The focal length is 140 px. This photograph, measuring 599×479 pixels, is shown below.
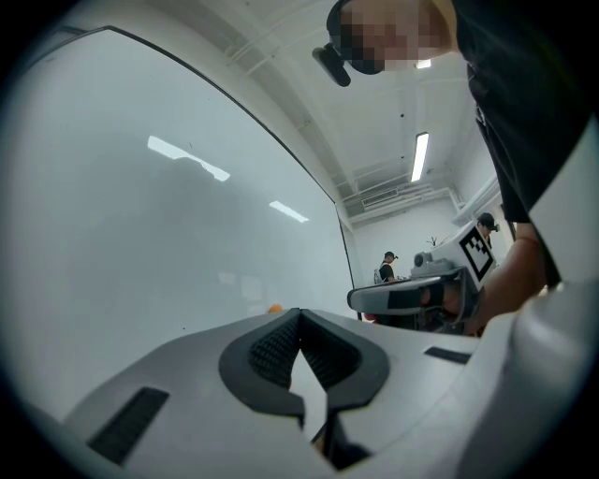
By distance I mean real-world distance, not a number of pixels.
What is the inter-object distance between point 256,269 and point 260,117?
148.3 centimetres

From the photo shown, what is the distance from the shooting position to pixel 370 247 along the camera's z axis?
3.686 metres

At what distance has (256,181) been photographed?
29.1cm

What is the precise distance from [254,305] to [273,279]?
6.6 cm

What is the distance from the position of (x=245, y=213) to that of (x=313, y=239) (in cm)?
26.0

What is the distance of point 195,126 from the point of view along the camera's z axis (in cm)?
17.6

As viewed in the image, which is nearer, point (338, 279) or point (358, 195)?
point (338, 279)

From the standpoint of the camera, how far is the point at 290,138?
1.575 meters

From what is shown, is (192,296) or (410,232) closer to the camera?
(192,296)

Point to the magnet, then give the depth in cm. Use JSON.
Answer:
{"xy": [276, 308], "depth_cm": 24.1}

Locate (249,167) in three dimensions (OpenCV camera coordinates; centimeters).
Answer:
(-10.9, -15.9, 28.0)

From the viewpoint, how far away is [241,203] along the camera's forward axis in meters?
0.242

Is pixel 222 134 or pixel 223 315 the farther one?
pixel 222 134

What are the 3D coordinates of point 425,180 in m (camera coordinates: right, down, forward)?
(3.175, -1.517, 2.698)

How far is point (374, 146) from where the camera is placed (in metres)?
2.236

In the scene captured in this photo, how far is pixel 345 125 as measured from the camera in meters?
1.862

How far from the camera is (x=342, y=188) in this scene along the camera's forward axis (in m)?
3.522

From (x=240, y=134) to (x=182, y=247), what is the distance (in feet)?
0.958
